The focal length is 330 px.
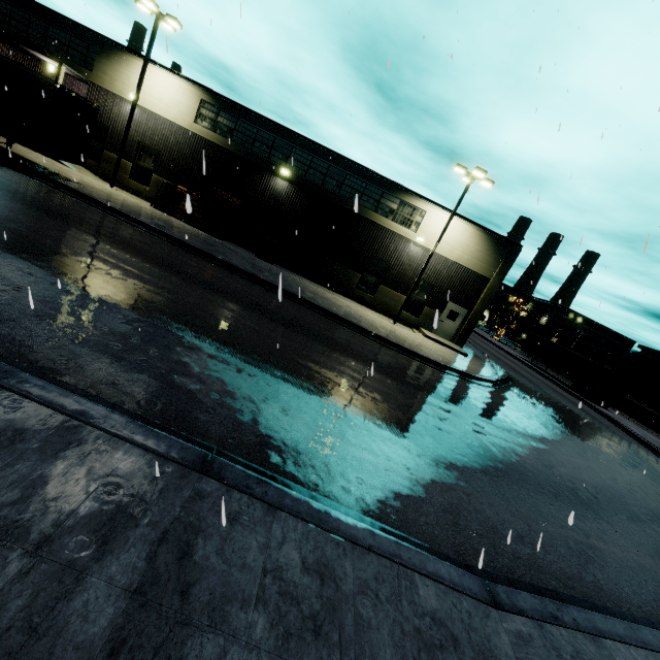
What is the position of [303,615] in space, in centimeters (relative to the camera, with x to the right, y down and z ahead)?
(-22, 237, 275)

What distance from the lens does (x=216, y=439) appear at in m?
4.54

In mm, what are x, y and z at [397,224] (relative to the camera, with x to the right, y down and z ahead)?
(4474, -7002, 21859)

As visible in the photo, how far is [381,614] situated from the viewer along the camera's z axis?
3.06 meters

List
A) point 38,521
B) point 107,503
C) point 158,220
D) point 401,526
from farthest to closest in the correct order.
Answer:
1. point 158,220
2. point 401,526
3. point 107,503
4. point 38,521

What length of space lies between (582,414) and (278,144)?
27904mm

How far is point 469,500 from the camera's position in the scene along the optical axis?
6148mm

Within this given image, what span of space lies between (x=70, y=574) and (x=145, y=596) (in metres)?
0.53

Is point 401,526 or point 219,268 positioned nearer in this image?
point 401,526

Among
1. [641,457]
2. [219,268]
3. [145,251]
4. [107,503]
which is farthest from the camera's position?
[641,457]

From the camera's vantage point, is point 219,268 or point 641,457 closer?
point 219,268

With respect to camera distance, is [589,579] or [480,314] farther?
[480,314]

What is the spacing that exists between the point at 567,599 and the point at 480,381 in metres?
13.2

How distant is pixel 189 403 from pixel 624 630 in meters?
6.69

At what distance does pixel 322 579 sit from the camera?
3111 millimetres

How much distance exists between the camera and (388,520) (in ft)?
15.3

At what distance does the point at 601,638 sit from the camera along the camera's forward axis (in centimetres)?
407

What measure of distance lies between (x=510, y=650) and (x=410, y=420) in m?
5.13

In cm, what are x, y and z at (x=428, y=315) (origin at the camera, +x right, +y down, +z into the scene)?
(690, -105, 2312)

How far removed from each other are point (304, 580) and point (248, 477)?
3.93 ft

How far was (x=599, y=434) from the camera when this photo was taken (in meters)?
19.0

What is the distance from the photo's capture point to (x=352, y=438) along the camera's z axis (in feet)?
20.4

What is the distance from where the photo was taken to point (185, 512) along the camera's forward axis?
122 inches
